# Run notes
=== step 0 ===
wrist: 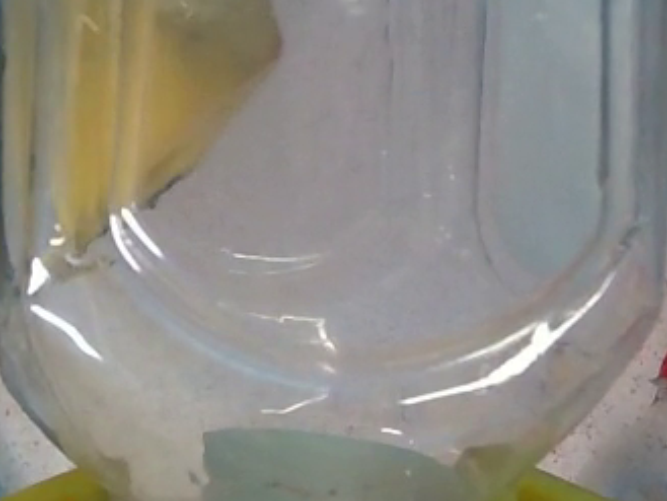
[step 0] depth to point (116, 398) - 7cm.
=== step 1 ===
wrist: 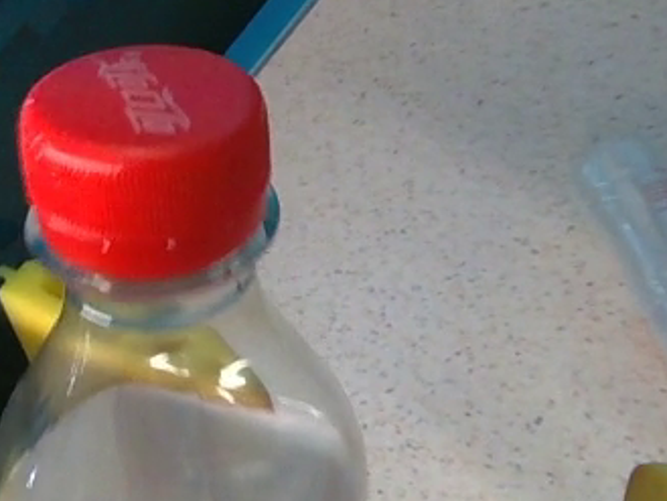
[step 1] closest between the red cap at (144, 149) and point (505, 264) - The red cap at (144, 149).
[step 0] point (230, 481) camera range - 7cm.
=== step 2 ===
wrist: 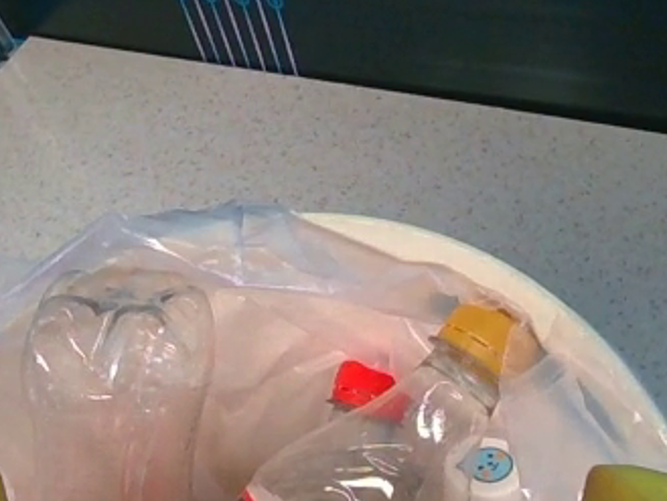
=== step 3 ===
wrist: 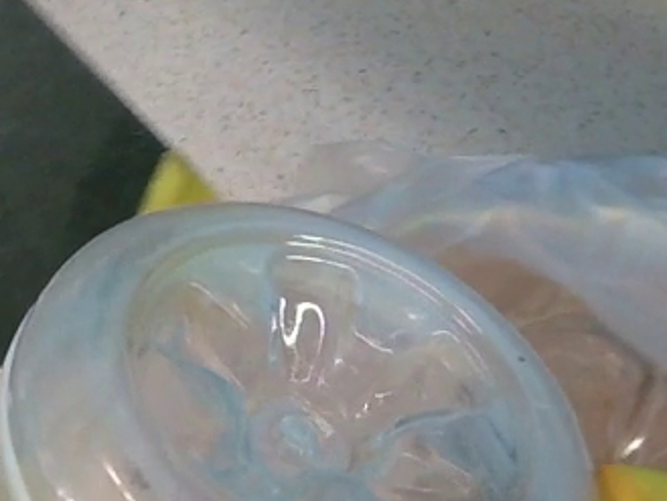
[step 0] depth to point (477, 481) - 7cm.
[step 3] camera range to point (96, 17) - 57cm.
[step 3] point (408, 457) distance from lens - 9cm.
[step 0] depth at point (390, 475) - 7cm.
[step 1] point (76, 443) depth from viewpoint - 11cm.
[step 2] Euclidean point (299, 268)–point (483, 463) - 9cm.
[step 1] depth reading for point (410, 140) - 59cm.
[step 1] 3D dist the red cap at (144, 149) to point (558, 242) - 44cm.
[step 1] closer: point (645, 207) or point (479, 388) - Point (645, 207).
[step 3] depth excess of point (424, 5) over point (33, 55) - 46cm.
